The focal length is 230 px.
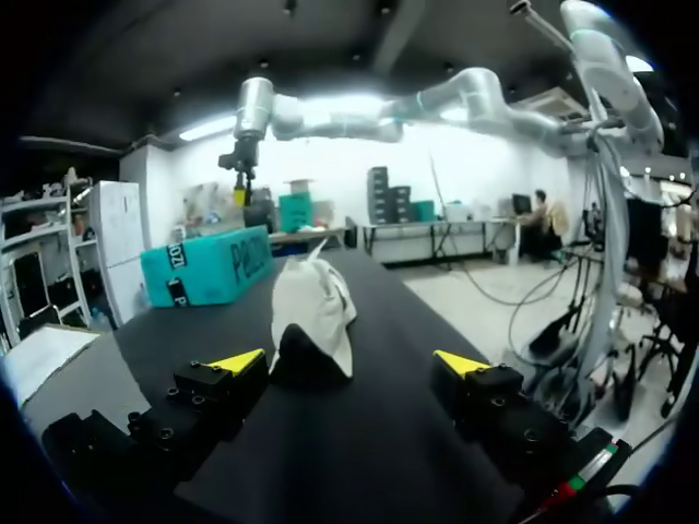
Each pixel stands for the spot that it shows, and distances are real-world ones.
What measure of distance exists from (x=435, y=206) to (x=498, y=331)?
2142 millimetres

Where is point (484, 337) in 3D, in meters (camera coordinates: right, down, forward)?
(1.037, 0.544, 1.514)

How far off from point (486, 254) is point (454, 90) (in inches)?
150.94

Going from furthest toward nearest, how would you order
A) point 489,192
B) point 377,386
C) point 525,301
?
point 489,192
point 525,301
point 377,386

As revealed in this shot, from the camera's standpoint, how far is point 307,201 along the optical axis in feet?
9.412

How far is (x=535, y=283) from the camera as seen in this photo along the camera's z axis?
229.3 centimetres

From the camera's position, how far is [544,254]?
3098 millimetres

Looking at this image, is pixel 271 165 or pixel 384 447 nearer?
pixel 384 447

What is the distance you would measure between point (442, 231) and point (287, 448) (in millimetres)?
3731

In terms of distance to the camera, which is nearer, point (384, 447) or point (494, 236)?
point (384, 447)

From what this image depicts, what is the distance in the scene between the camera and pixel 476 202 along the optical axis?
3.074 m

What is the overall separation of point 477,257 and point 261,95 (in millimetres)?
4027

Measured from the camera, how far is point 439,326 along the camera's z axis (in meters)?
0.316

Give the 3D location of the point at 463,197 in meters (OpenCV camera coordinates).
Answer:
(1.818, -1.135, 3.273)

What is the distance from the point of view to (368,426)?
163 millimetres

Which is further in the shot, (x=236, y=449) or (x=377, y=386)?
(x=377, y=386)

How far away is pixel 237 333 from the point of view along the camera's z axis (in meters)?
0.342

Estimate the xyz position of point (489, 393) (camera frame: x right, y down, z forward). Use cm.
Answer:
(4.9, 4.4, 6.2)

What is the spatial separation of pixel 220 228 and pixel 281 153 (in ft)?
4.786

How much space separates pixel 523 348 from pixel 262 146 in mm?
3678

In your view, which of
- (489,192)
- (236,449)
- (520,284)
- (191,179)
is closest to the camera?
(236,449)

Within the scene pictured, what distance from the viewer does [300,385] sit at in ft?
0.726

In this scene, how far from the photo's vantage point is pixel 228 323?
0.380 metres
